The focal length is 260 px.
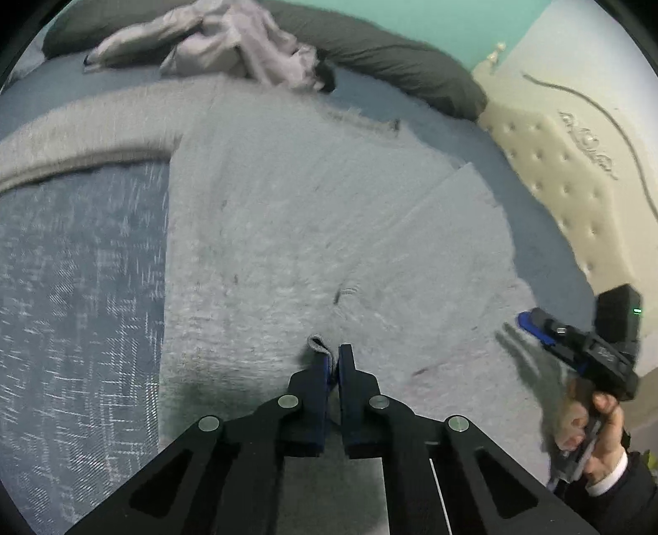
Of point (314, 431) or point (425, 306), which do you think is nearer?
point (314, 431)

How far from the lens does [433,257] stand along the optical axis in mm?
246

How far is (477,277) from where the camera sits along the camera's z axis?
0.872ft

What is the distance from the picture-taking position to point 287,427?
0.066 m

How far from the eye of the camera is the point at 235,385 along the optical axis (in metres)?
0.114

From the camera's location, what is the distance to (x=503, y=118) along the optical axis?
0.843 m

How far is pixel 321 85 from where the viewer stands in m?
0.404

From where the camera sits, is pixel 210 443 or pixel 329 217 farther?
pixel 329 217

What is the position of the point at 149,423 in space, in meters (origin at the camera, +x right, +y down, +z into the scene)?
(-0.090, 0.076, 0.087)

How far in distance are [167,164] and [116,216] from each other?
2.53 inches

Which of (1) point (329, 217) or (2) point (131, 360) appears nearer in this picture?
(2) point (131, 360)

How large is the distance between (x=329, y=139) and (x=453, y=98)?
0.891 metres

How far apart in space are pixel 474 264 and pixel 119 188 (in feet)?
1.198

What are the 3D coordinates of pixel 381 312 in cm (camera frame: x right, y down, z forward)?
(3.8, 3.2, 18.1)

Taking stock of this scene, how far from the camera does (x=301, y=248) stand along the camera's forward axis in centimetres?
18.3

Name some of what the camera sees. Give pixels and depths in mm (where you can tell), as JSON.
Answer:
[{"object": "dark grey pillow", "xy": [397, 59]}, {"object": "crumpled pale lilac garment", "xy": [230, 42]}, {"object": "grey knit sweater", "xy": [313, 230], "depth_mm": 196}, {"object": "cream tufted headboard", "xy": [572, 173]}]

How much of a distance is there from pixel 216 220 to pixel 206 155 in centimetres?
6.3

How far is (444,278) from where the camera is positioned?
0.235 m
